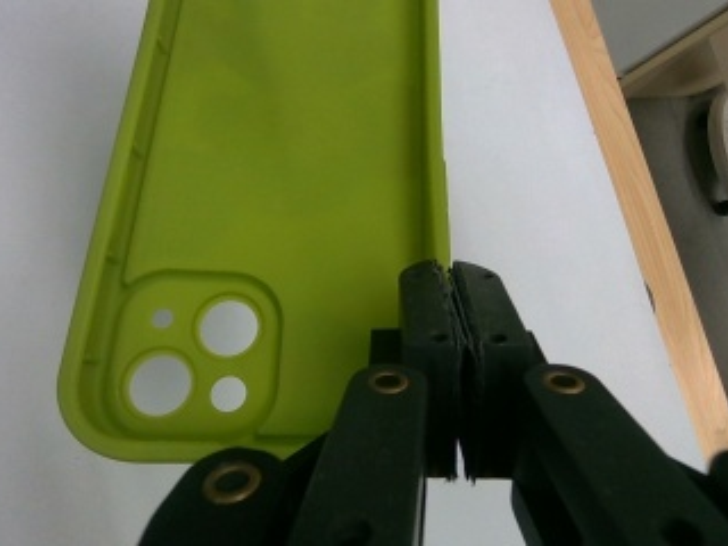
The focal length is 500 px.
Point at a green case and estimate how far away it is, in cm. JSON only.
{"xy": [274, 210], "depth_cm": 10.1}
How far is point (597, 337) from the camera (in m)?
0.363
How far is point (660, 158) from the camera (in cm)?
164.3
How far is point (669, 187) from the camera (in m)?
1.628
